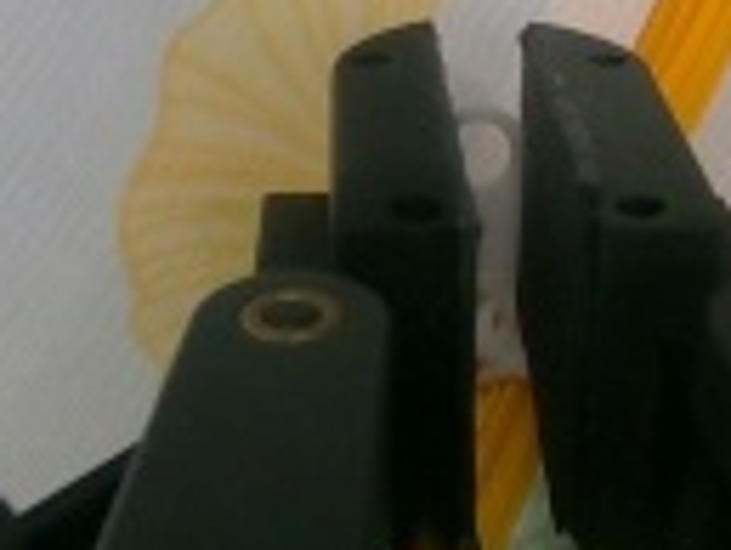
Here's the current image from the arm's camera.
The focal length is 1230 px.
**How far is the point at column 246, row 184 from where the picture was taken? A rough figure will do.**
Depth: 12 centimeters.

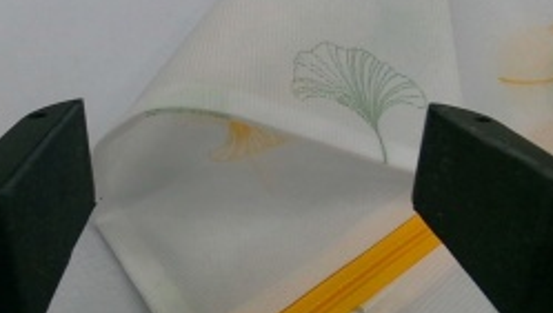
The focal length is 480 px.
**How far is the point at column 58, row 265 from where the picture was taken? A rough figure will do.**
Depth: 9 centimeters.

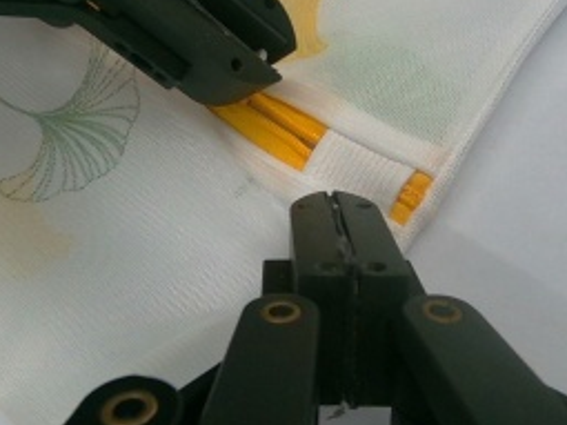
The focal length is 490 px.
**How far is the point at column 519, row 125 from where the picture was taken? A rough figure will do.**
Depth: 11 centimeters.

